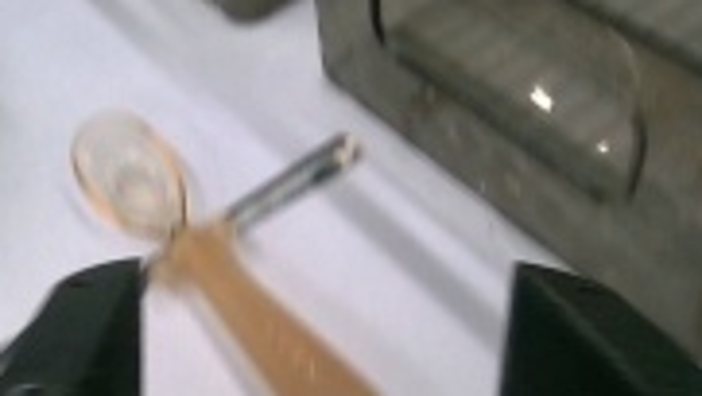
What depth does the camera see the orange spoon at (273, 351) at?
=> ~20.3 cm
whether pixel (75, 25) is farther from the viewer than pixel (482, 370)
(Y/N)
=> Y
quick q: pixel (366, 211) under 60 cm from the cam? (Y/N)
=> Y
I'm trying to figure out if pixel (552, 141) or pixel (44, 33) is closer to the camera. Which?
=> pixel (552, 141)
